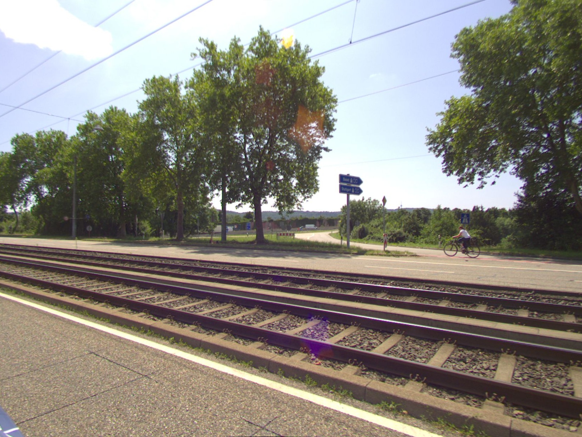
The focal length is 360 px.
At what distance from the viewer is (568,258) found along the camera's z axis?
21940 mm

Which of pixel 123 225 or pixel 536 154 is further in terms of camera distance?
pixel 123 225

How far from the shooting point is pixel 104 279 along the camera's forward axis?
36.5ft

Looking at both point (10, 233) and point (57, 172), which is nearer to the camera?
point (57, 172)

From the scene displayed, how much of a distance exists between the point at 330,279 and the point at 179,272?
5568mm

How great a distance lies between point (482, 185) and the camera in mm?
30353

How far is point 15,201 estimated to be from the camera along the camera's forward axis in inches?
2356

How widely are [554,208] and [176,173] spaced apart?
111 ft

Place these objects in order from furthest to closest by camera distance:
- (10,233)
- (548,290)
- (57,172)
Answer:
(10,233)
(57,172)
(548,290)

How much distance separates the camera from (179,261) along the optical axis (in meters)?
16.4

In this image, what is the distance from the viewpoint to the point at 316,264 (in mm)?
15669

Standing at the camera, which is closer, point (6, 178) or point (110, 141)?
point (110, 141)

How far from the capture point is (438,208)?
44.1m

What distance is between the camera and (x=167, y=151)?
111ft

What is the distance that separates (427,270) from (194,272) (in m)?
8.56

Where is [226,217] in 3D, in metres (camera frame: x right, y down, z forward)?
(-6.52, -0.07, 36.04)

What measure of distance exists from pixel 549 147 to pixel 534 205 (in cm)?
414

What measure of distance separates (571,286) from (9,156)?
89.6 meters

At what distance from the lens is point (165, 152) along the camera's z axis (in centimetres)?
3981

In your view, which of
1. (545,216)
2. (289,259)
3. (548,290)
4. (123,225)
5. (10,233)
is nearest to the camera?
(548,290)

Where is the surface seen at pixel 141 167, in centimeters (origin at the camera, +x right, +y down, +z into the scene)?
(-1629, -543, 3864)

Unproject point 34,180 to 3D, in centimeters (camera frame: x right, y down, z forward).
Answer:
(-4566, -654, 6204)

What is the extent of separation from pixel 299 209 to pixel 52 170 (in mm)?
47312
